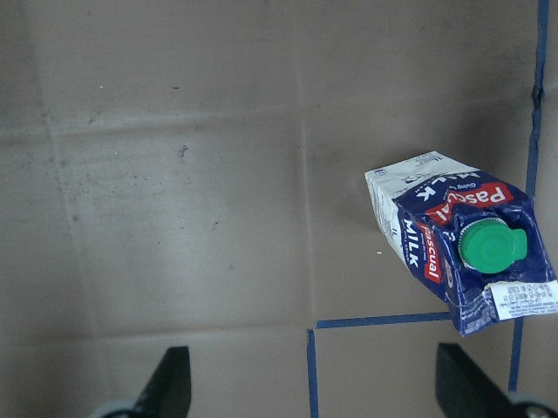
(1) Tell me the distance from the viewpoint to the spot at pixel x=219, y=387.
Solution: 484 millimeters.
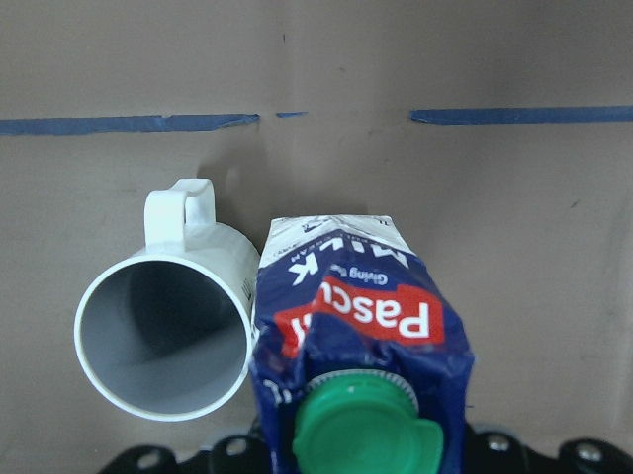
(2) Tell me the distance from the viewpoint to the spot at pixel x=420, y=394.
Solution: 122 millimeters.
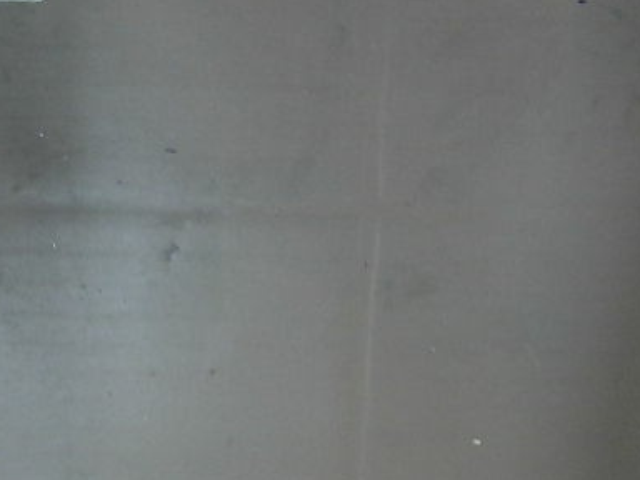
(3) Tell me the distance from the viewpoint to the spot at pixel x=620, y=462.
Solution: 510 millimeters.
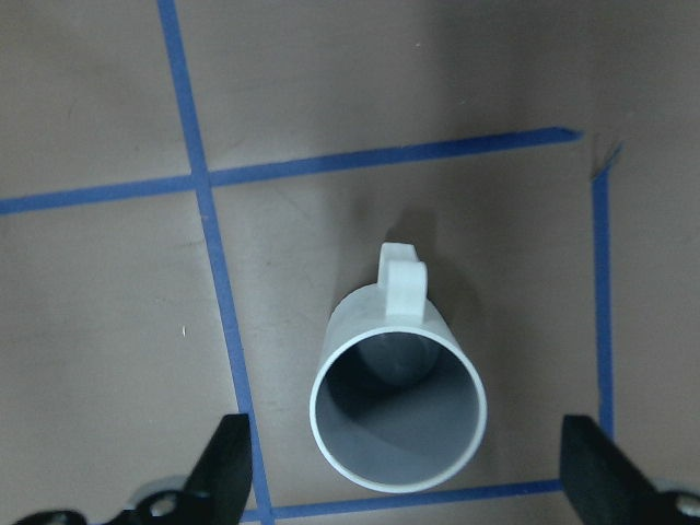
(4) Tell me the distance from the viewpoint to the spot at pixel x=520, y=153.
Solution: 304 millimeters.
